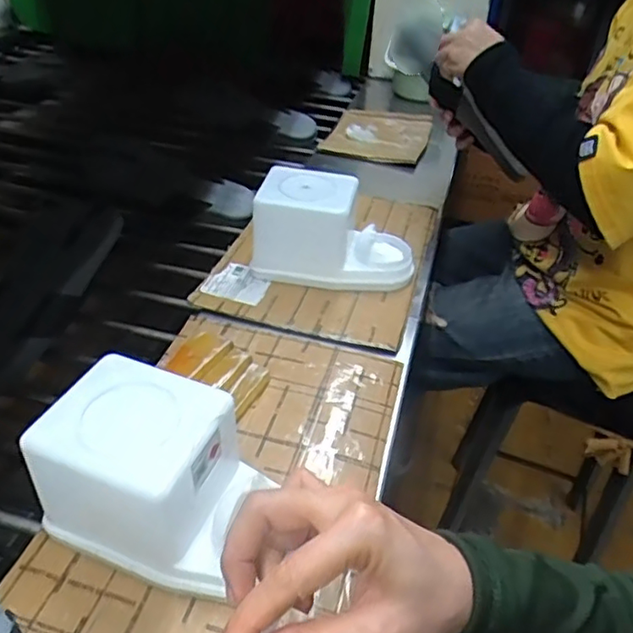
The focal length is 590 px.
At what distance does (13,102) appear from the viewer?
130.1 cm

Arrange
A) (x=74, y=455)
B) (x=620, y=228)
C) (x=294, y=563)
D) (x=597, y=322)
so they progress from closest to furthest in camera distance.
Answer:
(x=294, y=563), (x=74, y=455), (x=620, y=228), (x=597, y=322)

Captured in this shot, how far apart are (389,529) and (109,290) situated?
0.598m

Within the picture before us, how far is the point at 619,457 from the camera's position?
0.944 m

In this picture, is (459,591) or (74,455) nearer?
(459,591)

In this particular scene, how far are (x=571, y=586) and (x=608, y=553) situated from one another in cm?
121.4

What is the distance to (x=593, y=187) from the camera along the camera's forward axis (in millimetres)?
587

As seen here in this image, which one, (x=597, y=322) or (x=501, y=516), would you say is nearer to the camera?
(x=597, y=322)

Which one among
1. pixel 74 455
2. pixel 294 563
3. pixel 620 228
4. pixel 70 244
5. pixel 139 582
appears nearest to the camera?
pixel 294 563

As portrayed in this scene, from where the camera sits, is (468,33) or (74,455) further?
(468,33)

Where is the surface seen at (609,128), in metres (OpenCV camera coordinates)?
(0.299, -0.192, 0.604)

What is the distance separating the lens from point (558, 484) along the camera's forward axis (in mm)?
1471

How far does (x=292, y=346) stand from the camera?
621mm

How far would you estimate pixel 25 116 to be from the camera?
130.3cm

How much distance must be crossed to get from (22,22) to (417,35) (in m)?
1.129

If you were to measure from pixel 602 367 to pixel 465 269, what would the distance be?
12.71 inches

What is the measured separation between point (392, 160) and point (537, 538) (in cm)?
92.8

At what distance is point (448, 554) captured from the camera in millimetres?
277

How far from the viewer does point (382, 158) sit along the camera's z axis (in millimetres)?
1038

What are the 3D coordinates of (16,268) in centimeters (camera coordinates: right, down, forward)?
(-31.9, -5.1, 63.0)

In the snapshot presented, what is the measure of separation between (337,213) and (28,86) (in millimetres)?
987

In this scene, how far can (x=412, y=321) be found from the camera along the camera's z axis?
2.223 ft

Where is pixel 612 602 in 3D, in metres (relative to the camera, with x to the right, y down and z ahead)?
(0.153, 0.148, 0.306)
